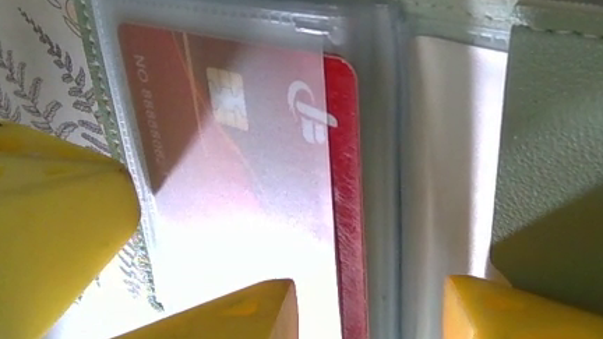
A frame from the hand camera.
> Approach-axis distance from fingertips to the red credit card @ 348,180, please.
In the pointing direction, the distance still to close between the jaws and the red credit card @ 348,180 is 16 millimeters.
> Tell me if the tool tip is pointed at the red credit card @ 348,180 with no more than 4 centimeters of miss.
Yes
